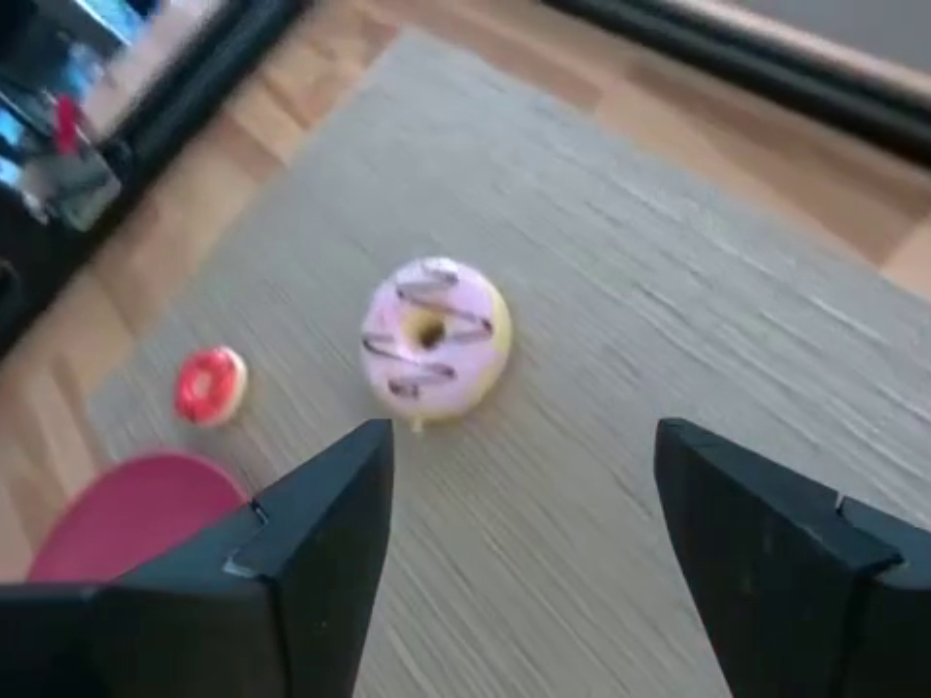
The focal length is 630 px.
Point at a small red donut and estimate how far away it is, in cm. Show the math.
Location: (210, 384)
Opposite edges: (211, 348), (211, 425)
Apparent size = 425 − 348 = 77 px
Physical size ≈ 4.8 cm
Distance = focal length × physical size ÷ apparent size = 630 × 4.8 ÷ 77 = 39.3 cm
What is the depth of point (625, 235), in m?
0.32
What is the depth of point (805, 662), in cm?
6.8
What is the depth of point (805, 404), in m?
0.26
